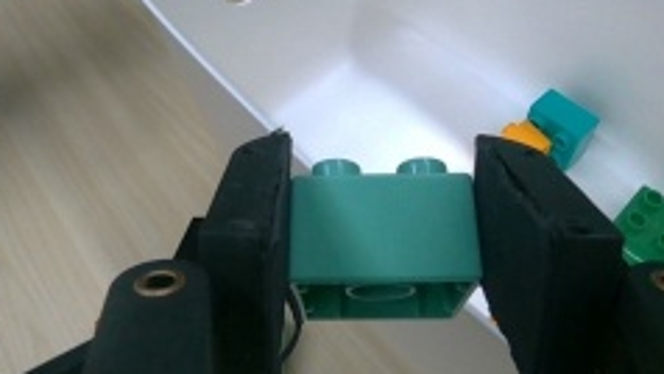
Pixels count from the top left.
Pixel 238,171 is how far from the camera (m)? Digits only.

0.089

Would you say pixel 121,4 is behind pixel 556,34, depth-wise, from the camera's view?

yep

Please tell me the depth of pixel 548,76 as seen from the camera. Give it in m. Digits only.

0.344

